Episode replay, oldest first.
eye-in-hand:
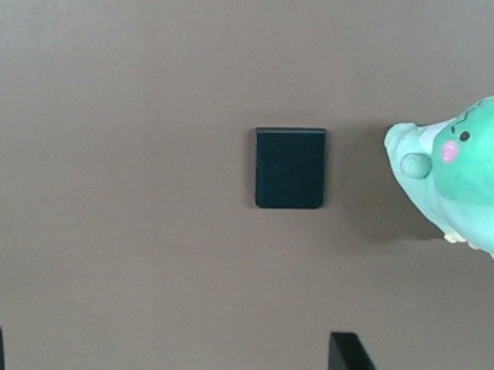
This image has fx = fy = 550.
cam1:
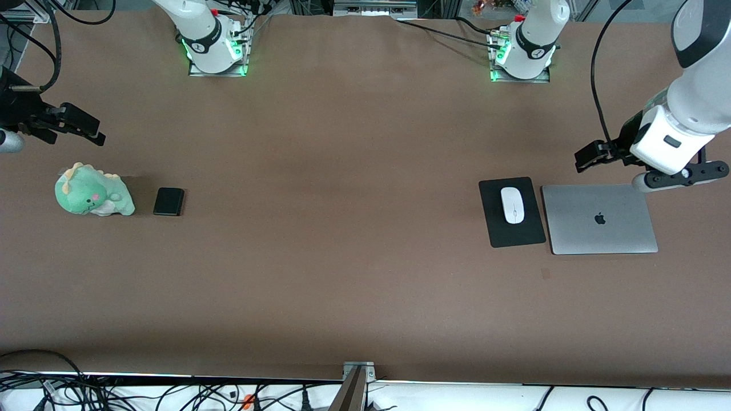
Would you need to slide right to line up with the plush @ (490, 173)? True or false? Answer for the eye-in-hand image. true
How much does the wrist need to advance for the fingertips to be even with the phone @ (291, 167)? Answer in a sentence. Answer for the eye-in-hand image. Along the gripper's pointing direction, the phone @ (291, 167) lies ahead of the fingertips by 411 millimetres.
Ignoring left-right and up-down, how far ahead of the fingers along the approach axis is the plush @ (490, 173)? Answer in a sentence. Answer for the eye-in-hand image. The approach-axis offset between the TCP and the plush @ (490, 173) is 239 millimetres.
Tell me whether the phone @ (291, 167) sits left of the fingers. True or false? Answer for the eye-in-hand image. false
